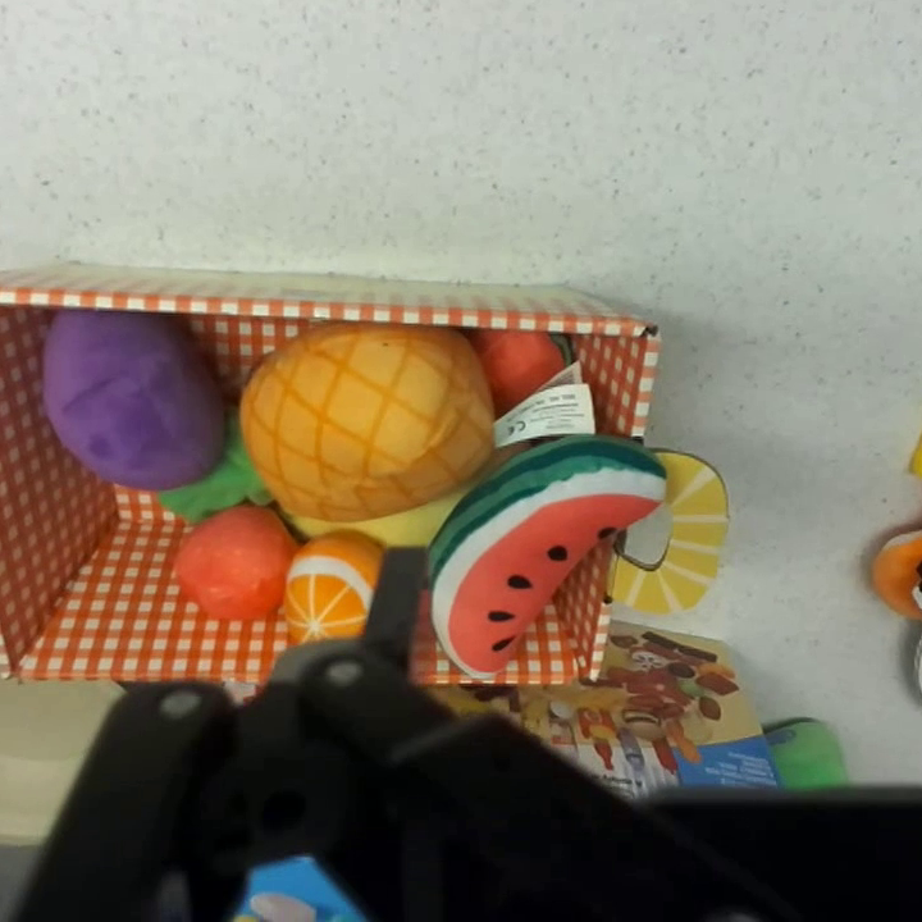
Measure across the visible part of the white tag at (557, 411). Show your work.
Actual size ≈ 3.8 cm
Edges: (496, 420), (592, 407)
Size in the image = √((592 - 496)² + (420 - 407)²) = 97 px
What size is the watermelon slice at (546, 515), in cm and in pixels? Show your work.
Actual size ≈ 11.0 cm
Edges: (436, 632), (620, 439)
Size in the image = √((620 - 436)² + (632 - 439)²) = 267 px
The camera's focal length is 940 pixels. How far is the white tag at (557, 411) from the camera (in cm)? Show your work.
Depth = focal length · actual size / size in the image = 940 · 3.8 / 97 = 36.8 cm
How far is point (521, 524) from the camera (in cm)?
35.4
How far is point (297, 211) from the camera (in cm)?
41.3
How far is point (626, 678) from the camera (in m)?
0.51
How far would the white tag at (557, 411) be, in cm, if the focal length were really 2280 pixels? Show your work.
Depth = focal length · actual size / size in the image = 2280 · 3.8 / 97 = 89.3 cm
